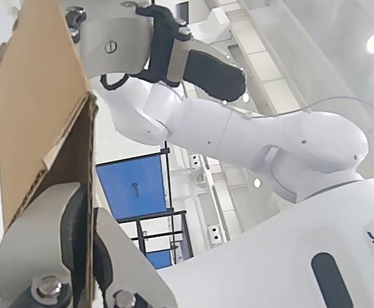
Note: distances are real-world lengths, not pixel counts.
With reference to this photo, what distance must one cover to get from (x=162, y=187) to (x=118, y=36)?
4478mm

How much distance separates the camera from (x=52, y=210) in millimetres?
101

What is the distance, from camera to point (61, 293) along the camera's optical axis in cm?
7.8

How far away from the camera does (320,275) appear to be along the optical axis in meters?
0.384

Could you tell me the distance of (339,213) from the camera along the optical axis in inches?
16.58

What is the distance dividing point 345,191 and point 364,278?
12.5 centimetres

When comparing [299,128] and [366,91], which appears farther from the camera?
[366,91]

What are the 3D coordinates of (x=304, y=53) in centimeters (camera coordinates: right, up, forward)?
(157.5, 137.0, 542.7)

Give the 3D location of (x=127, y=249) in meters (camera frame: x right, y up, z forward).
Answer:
(-0.018, -0.031, 0.105)

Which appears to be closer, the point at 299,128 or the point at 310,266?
the point at 310,266

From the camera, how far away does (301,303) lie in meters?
0.375

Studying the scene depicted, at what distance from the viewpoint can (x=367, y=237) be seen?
15.04 inches

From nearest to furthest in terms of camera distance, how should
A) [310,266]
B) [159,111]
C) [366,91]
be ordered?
[310,266], [159,111], [366,91]

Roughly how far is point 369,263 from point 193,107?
1.049 ft

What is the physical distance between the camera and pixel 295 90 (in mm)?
5606

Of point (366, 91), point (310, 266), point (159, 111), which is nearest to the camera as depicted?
point (310, 266)

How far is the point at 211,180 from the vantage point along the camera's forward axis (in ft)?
19.118

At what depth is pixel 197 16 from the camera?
641.3 centimetres

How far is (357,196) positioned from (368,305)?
0.137 metres

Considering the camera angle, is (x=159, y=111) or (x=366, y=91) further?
(x=366, y=91)

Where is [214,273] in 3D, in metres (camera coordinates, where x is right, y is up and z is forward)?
(0.039, -0.158, 0.449)

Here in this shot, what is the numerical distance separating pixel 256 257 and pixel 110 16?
0.334m

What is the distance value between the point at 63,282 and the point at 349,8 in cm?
540.8
